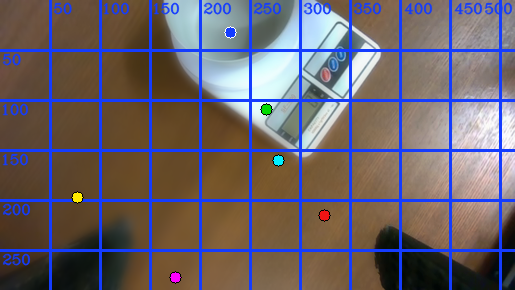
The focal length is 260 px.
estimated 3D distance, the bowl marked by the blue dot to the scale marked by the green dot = 89 mm
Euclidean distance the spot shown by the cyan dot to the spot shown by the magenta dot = 182 mm
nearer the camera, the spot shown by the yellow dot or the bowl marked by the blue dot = the bowl marked by the blue dot
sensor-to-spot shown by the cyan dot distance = 304 mm
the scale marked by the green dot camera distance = 286 mm
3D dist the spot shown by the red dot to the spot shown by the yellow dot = 301 mm
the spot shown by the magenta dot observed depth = 304 mm
